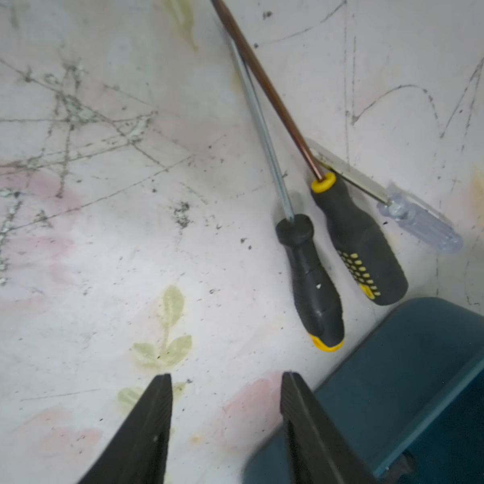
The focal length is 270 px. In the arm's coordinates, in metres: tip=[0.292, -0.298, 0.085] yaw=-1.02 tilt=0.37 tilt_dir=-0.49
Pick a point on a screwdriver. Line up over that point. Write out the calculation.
Screwdriver: at (316, 296)
Where the gripper would land: (190, 294)
Gap right in the picture ~ 0.070 m
Gap up in the picture ~ -0.001 m
Picture right, in the arm's axes = (cos(yaw), sin(yaw)) = (cos(-1.02), sin(-1.02)) = (0.523, -0.852)
Picture up, in the arm's axes = (-sin(yaw), cos(yaw)) = (0.852, 0.523)
Move = gap right * picture right + gap up * picture up = 0.070 * (0.523, -0.852) + (-0.001) * (0.852, 0.523) = (0.036, -0.060) m
Target = tip + move = (0.292, -0.298) + (0.036, -0.060) = (0.328, -0.358) m
Length of the move = sqrt(0.036**2 + (-0.060)**2) = 0.070 m
Lined up to begin with (within 0.02 m)? 0.070 >= 0.02, so no
